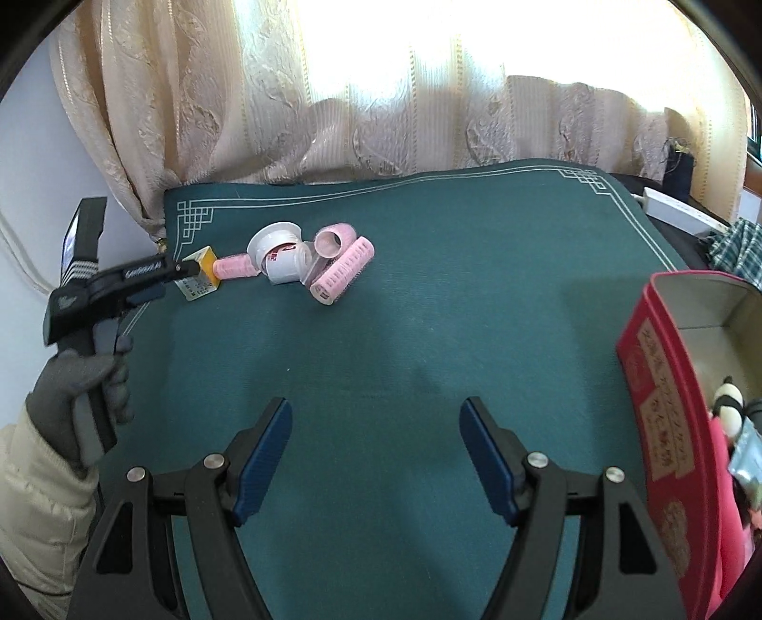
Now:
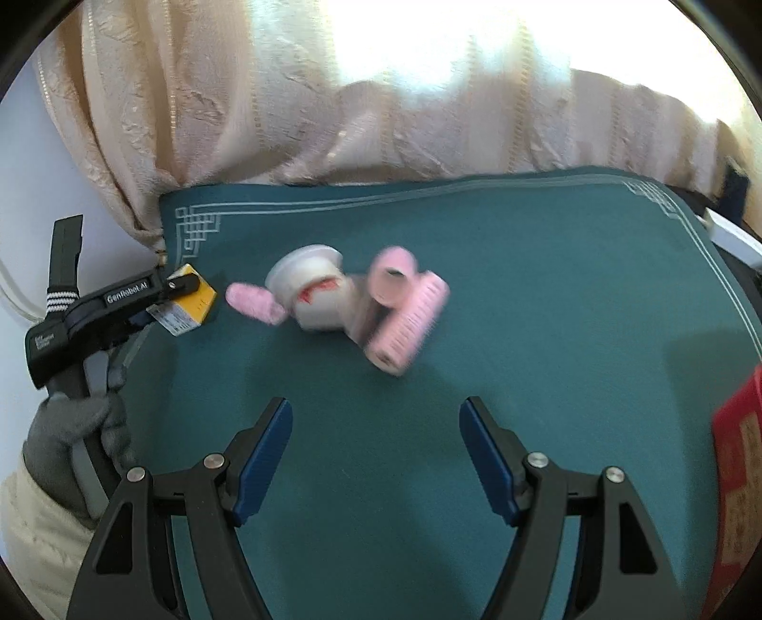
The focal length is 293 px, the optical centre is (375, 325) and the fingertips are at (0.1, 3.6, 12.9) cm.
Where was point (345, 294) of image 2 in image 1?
[300, 253]
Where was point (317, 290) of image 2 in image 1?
[281, 251]
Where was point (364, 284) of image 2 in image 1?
[313, 246]
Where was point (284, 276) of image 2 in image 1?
[258, 243]
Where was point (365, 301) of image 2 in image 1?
[314, 258]
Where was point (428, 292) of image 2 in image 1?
[357, 248]
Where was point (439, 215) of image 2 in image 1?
[386, 203]
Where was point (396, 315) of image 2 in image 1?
[332, 263]
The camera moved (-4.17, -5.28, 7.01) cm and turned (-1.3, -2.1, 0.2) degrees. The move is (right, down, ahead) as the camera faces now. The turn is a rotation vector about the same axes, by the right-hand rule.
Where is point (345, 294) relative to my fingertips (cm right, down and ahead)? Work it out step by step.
In image 1: (300, 253)
Lens distortion: too large to triangulate
Estimated depth ≈ 19.4 cm
Right of the camera = (x − centre x) × depth / focal length = (345 − 375) × 19.4 / 293 = -2.0 cm
Down from the camera = (y − centre y) × depth / focal length = (294 − 325) × 19.4 / 293 = -2.1 cm
Offset = (right, down, depth) − fingertips = (-2.0, -2.1, 19.4) − (0.1, 3.6, 12.9) = (-2.1, -5.7, 6.5) cm
Would the fingertips close on that exact spot? no
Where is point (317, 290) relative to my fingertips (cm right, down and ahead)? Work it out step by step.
In image 1: (281, 251)
Lens distortion: too large to triangulate
Estimated depth ≈ 19.8 cm
Right of the camera = (x − centre x) × depth / focal length = (317 − 375) × 19.8 / 293 = -3.9 cm
Down from the camera = (y − centre y) × depth / focal length = (290 − 325) × 19.8 / 293 = -2.4 cm
Offset = (right, down, depth) − fingertips = (-3.9, -2.4, 19.8) − (0.1, 3.6, 12.9) = (-4.0, -6.0, 6.9) cm
Would the fingertips close on that exact spot? no
